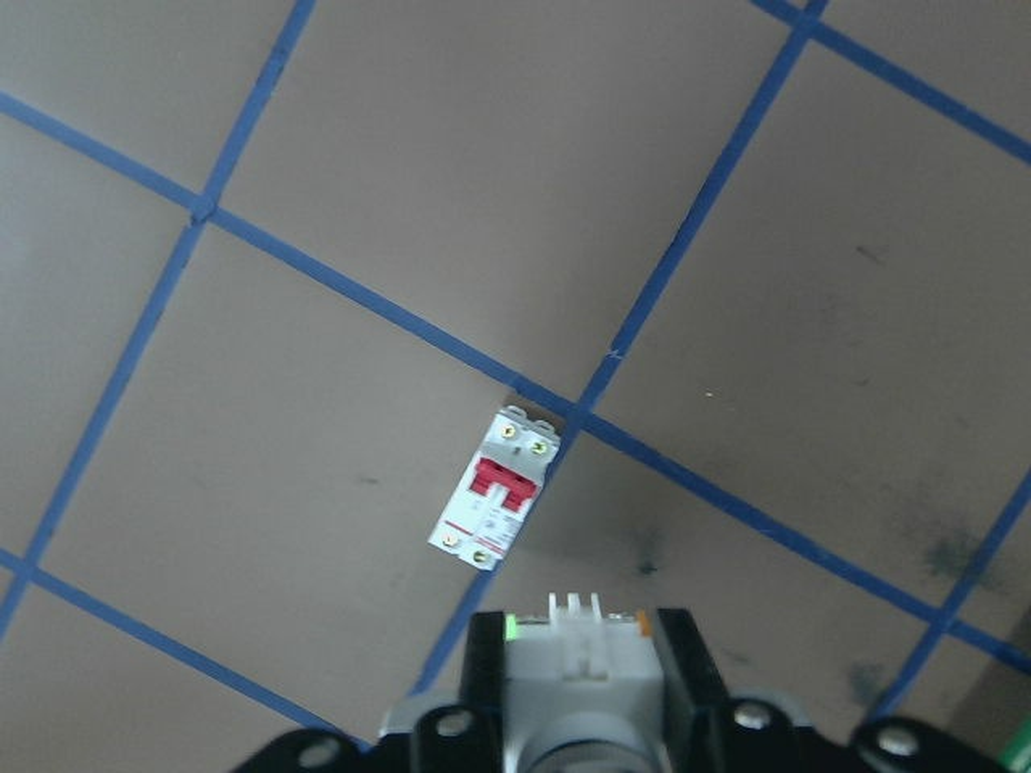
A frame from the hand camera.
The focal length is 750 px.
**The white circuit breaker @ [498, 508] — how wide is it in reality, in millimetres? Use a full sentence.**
From the image, the width of the white circuit breaker @ [498, 508] is estimated at 36 millimeters.

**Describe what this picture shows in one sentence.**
A white circuit breaker with a red switch lies on a greyish surface marked with a grid of blue lines, with a gripper visible at the bottom edge.

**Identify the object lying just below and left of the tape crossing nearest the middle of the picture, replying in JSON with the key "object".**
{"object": "circuit breaker"}

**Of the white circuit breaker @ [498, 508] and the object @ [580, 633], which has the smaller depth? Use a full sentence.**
In this photo, of the white circuit breaker @ [498, 508] and the object @ [580, 633], the one closer to the camera is the object @ [580, 633].

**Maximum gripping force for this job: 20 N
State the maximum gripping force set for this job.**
The maximum gripping force is 20 N.

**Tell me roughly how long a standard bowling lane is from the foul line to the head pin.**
A standard bowling lane is about 18.3 metres (60 feet) from the foul line to the head pin.

